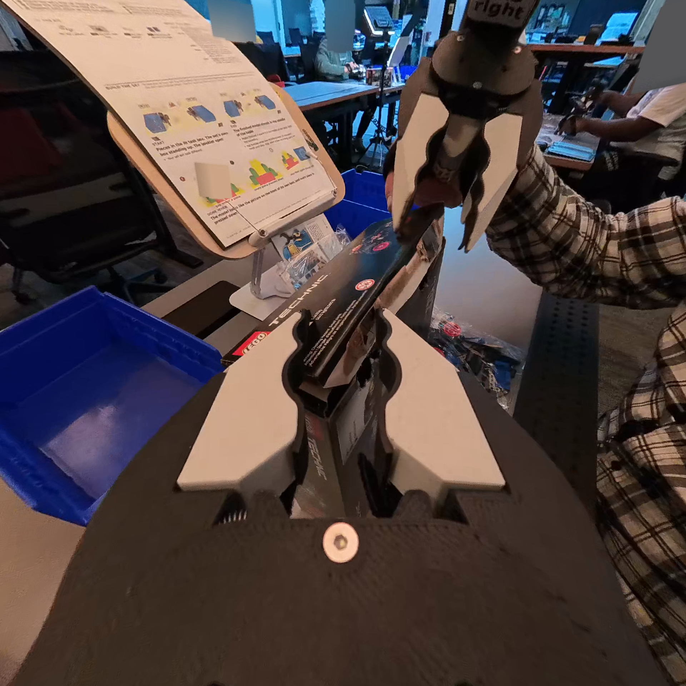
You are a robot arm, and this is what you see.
For this image, determine the depth of pixel <527, 442>. Use cm. 7.1 centimetres
For this image, determine the depth of pixel <134, 460>. Use cm. 6.7 centimetres
For this image, determine the depth of pixel <588, 345>. Use cm. 49.4 centimetres
For this image, determine the depth of pixel <438, 30>. Use cm. 410.9 centimetres
For this image, determine the depth of pixel <107, 449>. Use cm. 38.2 centimetres
For this image, determine the depth of pixel <217, 406>. Use cm. 8.1 centimetres
